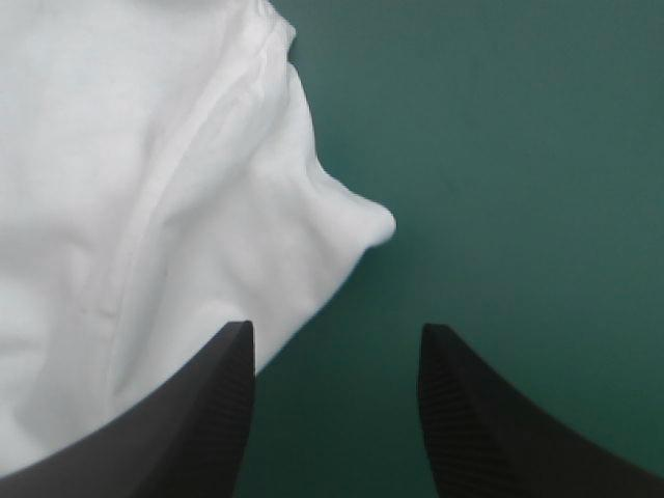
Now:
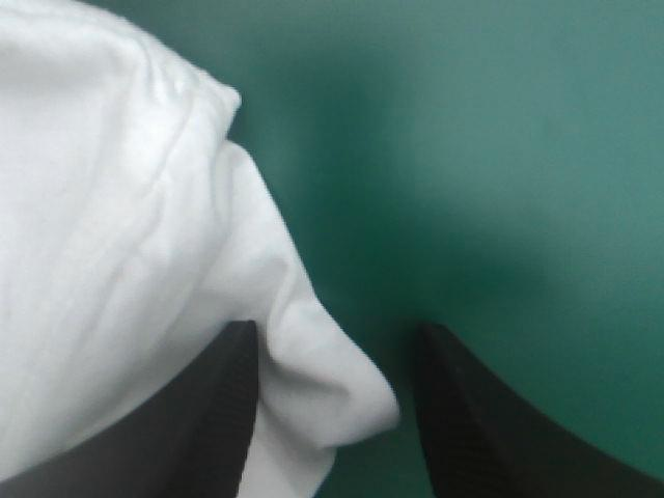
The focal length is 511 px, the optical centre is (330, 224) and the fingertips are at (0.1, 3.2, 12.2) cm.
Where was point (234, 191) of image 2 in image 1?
[286, 93]
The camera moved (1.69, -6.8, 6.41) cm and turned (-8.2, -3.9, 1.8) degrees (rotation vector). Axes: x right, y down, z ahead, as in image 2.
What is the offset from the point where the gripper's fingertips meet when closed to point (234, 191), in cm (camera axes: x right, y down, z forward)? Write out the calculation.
Same point in image 1: (286, 93)
Lens distortion: small
With the camera's turn undone = (286, 93) rotated by (8.2, 3.9, -1.8) degrees = (314, 13)
Disparity in y = 13 - 191 = -178 px
Pixels from centre = 13 - 224 = -211 px
Depth = (focal length * move down - pixels from centre * move ahead) / disparity = (511 * (-6.8) - (-211) * 6.41) / (-178) = (-3474.8 - (-1352.51)) / (-178) = -2122.29 / (-178) = 11.9 cm
Right of the camera = (x - centre x) * depth / focal length = (234 - 330) * 11.9 / 511 = -2.2 cm
Down from the camera = (y - centre y) * depth / focal length = (191 - 224) * 11.9 / 511 = -0.8 cm
From the fingertips = (right, down, depth) - fingertips = (-2.2, -0.8, 11.9) - (0.1, 3.2, 12.2) = (-2.3, -4.0, -0.3) cm
Between the fingers? no
